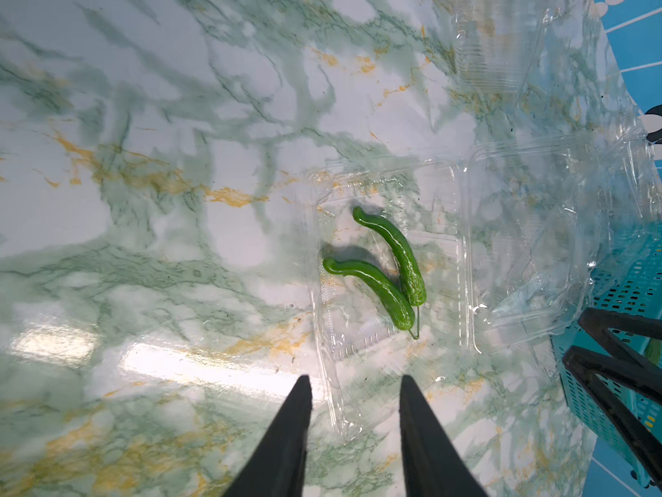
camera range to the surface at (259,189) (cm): 19.6
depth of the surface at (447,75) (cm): 25.4
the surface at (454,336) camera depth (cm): 31.2
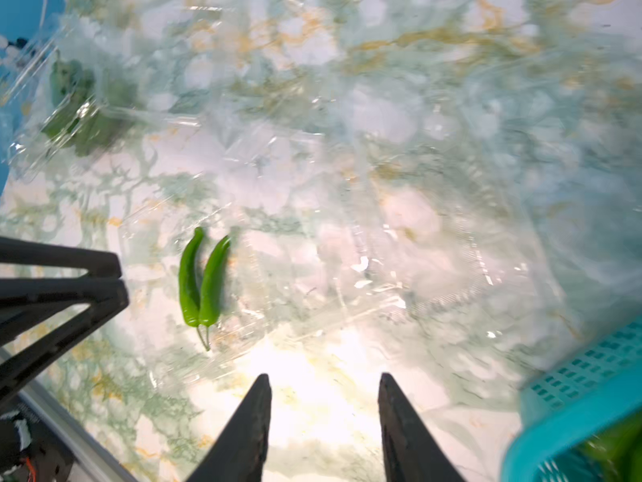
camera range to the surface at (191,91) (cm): 32.5
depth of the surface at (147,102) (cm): 34.2
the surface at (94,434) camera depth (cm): 33.8
